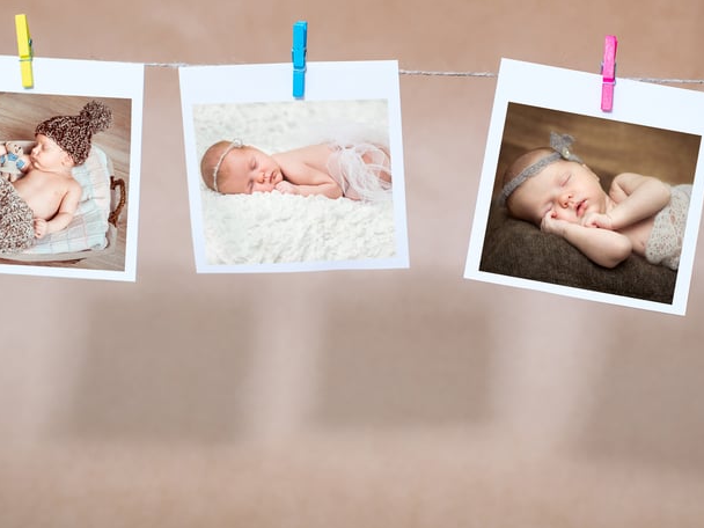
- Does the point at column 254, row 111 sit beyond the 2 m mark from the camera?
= nope
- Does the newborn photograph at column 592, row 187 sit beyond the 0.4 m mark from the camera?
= yep
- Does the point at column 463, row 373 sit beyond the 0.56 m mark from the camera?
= yep
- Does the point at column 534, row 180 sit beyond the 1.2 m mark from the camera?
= nope
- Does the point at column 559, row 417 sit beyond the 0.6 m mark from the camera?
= yep
